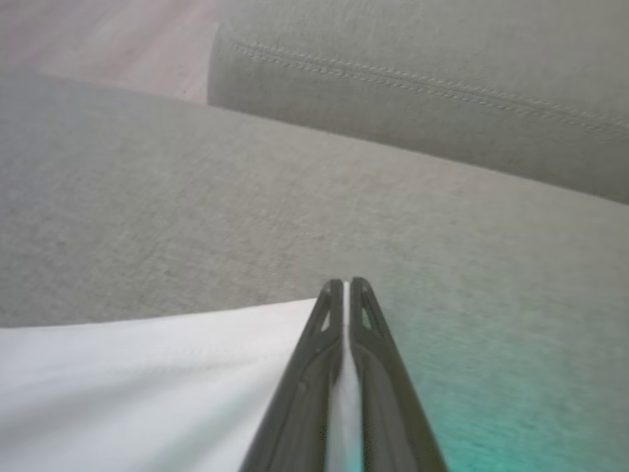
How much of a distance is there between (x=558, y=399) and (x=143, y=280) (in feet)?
0.446

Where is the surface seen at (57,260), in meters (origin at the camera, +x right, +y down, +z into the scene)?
(-0.092, 0.009, 0.121)

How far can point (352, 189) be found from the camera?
0.456 ft

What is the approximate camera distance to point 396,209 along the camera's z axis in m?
0.131

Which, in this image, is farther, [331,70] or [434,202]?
[331,70]

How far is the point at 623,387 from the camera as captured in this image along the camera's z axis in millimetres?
84

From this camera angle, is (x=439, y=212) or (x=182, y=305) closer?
(x=182, y=305)

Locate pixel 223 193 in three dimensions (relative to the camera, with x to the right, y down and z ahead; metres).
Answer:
(-0.037, -0.017, 0.139)

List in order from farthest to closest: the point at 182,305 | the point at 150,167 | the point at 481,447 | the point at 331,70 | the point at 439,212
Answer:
the point at 331,70, the point at 150,167, the point at 439,212, the point at 182,305, the point at 481,447

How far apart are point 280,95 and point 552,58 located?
20.1 cm

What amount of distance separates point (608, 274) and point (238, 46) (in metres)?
0.270

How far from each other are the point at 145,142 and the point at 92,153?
0.078 ft

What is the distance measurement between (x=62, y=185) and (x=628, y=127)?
13.20 inches

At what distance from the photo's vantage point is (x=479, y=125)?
8.85 inches

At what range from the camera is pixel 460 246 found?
117 millimetres

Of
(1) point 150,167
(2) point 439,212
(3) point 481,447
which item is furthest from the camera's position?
(1) point 150,167

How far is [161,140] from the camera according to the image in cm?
16.3

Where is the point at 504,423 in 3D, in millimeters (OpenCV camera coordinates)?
(53, 52, 81)

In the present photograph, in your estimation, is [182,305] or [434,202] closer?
[182,305]

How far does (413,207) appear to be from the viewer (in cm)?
13.1

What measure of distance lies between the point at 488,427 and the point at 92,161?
18.6 cm

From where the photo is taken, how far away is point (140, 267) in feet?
0.384

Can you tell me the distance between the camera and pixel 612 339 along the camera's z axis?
93 millimetres
